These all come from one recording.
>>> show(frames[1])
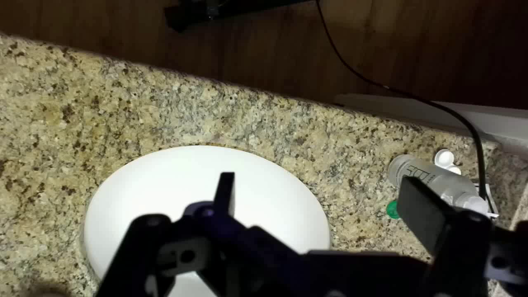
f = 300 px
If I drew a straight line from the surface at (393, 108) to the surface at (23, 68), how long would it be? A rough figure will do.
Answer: 775 millimeters.
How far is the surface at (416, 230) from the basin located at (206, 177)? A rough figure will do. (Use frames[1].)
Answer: 375 millimeters.
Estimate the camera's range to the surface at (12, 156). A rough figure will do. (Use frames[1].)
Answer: 451 millimeters.
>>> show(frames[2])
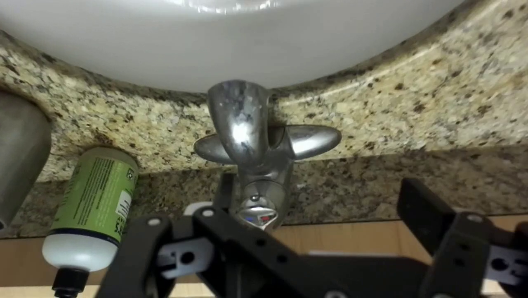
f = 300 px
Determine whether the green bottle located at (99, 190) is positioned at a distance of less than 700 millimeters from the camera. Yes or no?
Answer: Yes.
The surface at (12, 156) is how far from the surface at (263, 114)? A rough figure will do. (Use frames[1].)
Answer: 380 millimeters.
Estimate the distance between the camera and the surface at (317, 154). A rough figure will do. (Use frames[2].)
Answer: 329 millimeters.
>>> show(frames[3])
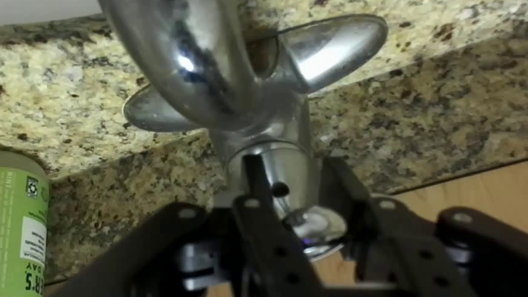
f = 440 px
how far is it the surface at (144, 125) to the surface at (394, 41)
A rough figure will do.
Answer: 163 millimeters.
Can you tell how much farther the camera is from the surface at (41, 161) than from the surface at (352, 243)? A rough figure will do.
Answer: 172 millimeters.
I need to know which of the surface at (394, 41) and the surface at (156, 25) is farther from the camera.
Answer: The surface at (394, 41).
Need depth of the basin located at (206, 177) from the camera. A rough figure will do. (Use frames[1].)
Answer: 479 millimeters.
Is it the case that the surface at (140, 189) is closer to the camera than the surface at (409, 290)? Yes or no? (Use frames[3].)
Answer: No.
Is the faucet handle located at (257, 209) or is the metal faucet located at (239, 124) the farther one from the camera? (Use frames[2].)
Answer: The faucet handle.
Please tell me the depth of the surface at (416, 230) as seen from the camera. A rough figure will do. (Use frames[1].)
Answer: 142 millimeters.
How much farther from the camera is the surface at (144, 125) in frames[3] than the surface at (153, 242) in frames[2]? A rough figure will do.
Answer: 191 millimeters.
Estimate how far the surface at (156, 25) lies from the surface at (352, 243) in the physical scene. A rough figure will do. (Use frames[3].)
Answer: 92 millimeters.
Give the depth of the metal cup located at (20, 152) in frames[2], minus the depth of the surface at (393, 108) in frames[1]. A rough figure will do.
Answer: -531 millimeters.
